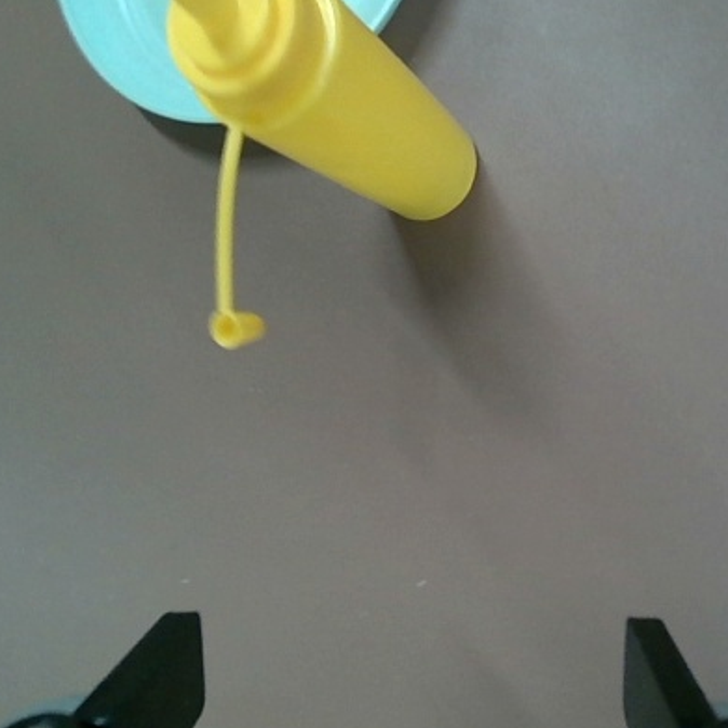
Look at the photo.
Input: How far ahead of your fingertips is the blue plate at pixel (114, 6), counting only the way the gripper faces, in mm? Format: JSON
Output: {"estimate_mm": 218}
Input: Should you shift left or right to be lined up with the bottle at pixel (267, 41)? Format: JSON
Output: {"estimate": "left"}
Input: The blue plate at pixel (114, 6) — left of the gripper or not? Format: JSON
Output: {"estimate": true}
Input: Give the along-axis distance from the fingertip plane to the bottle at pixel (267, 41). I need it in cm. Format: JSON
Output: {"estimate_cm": 2.9}
